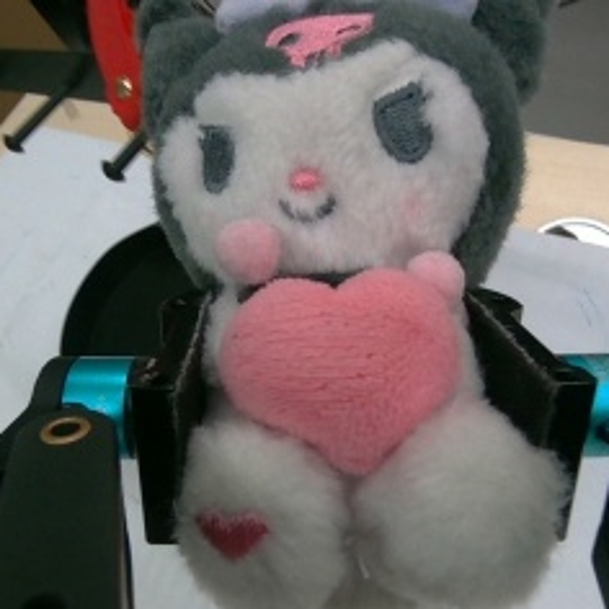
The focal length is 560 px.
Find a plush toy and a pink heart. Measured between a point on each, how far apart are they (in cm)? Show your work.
Plush toy: at (370, 507), depth: about 7.1 cm
Pink heart: at (339, 354), depth: about 7.1 cm
Difference across the image: about 2.0 cm
Depth difference = 7.1 - 7.1 = 0.0 cm
Distance = sqrt(difference across the image^2 + depth difference^2) = sqrt(2.0^2 + 0.0^2) = 2.0 cm
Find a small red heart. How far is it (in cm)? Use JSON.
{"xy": [236, 532], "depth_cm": 7.1}
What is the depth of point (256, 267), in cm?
8.5
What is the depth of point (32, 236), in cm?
51.1
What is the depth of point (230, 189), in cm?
8.7
